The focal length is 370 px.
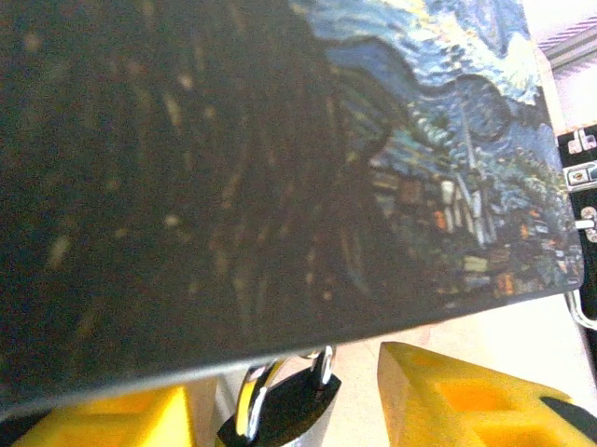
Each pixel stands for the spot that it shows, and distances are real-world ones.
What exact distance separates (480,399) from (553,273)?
3.4cm

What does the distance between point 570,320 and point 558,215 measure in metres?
0.34

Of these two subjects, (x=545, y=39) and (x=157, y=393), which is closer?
(x=157, y=393)

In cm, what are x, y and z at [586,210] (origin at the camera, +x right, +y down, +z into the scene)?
(29.9, -1.4, 36.9)

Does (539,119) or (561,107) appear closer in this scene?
(539,119)

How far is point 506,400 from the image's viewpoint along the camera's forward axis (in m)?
0.06

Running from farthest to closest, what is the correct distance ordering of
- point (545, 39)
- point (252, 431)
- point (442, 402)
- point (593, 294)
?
point (545, 39)
point (593, 294)
point (252, 431)
point (442, 402)

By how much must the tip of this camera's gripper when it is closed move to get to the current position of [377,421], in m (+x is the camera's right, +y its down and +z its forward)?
(0.032, 0.042, 0.050)

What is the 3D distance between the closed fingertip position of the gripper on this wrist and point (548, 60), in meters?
0.73

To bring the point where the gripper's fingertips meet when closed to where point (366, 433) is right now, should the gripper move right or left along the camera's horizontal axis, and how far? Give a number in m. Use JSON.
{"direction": "right", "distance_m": 0.027}

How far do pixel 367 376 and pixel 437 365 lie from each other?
0.07m

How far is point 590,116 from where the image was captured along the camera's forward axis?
57.3 cm

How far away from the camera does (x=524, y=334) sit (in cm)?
26.5

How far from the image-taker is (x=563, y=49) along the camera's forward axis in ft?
1.91

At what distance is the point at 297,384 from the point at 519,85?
96mm

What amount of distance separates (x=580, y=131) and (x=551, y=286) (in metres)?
0.40

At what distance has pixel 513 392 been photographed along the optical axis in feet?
0.21

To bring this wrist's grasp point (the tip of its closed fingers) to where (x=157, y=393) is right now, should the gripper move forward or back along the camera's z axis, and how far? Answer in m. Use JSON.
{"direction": "back", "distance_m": 0.026}

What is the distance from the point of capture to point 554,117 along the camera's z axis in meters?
0.51

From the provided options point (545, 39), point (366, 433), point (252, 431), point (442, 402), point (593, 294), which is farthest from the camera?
point (545, 39)

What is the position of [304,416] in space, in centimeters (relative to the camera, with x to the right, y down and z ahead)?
(0.3, 4.8, 9.0)

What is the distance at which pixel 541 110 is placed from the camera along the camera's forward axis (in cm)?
10.2

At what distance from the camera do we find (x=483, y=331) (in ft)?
0.73

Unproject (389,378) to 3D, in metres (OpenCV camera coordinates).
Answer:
(0.022, 0.036, 0.084)

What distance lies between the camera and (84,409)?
0.204ft

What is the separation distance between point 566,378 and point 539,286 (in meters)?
0.32
